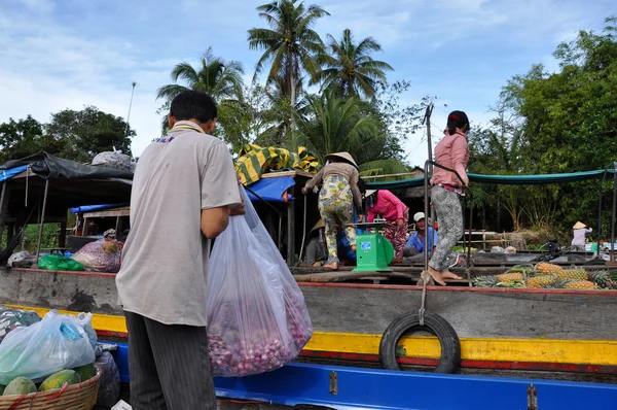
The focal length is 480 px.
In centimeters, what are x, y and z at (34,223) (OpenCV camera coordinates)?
(-381, 25, 666)

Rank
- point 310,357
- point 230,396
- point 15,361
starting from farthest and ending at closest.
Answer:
point 310,357 > point 230,396 > point 15,361

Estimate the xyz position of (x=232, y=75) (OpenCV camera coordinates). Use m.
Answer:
(-3.94, -6.73, 24.97)

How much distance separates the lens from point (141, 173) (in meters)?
1.95

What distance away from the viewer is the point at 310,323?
8.86 feet

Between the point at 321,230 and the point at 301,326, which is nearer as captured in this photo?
the point at 301,326

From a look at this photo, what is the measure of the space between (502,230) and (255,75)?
50.6 ft

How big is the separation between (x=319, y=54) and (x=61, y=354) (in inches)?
1016

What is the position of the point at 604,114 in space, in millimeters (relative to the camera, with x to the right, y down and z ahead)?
(11107, -3380, 18000)

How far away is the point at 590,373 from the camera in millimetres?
2920

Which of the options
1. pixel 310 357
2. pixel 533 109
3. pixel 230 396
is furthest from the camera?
pixel 533 109

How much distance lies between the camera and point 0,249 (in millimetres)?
5039

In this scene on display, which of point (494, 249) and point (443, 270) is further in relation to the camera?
point (494, 249)

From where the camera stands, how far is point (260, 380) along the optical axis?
2.94 metres

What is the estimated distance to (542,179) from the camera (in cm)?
735

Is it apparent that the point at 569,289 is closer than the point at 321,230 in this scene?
Yes

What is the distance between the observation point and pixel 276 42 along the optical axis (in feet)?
87.0

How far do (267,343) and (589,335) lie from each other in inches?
78.3

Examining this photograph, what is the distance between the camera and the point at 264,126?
67.6 feet

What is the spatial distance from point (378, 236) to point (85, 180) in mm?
2976

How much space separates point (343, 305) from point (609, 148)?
17975mm

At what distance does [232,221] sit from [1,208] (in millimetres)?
3707

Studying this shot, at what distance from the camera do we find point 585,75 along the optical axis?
19.8 meters
